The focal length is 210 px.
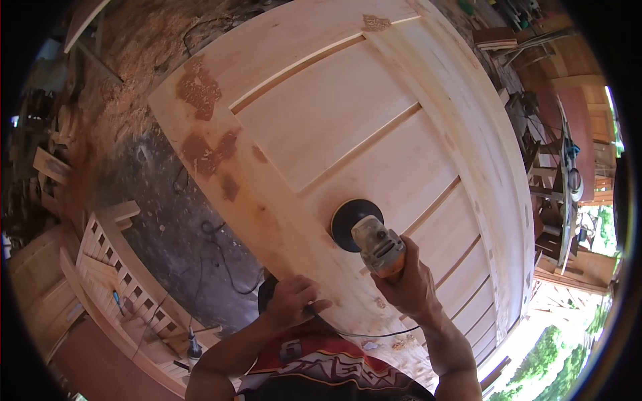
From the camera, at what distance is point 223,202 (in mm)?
353

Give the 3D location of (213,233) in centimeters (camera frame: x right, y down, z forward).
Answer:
(-66.2, 18.9, 119.6)

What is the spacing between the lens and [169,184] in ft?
3.685

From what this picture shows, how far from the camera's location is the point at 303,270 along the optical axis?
0.389 meters

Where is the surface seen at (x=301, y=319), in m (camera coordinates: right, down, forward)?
(-0.026, 0.205, 0.325)

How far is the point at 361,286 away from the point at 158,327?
121.1cm

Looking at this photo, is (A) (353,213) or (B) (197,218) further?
(B) (197,218)

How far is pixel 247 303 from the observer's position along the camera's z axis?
1397 mm

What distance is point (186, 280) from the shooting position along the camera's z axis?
3.858 feet

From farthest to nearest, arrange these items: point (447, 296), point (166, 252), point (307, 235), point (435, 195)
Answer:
1. point (166, 252)
2. point (447, 296)
3. point (435, 195)
4. point (307, 235)

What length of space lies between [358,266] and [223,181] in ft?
1.047

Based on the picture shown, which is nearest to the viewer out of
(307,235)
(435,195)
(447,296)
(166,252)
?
(307,235)

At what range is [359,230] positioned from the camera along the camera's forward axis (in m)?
0.326

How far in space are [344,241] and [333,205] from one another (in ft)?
0.270

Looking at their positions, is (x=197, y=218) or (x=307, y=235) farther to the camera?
(x=197, y=218)

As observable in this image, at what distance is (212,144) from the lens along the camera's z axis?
1.102 feet

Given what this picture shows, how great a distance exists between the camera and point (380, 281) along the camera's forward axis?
0.325 meters

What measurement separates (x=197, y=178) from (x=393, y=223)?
40.3 cm

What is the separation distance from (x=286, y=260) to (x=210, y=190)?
0.644 feet

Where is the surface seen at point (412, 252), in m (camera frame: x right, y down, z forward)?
(0.154, 0.077, 0.298)

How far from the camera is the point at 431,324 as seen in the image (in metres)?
0.264

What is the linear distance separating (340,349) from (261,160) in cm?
42.8

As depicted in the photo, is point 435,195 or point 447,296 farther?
point 447,296
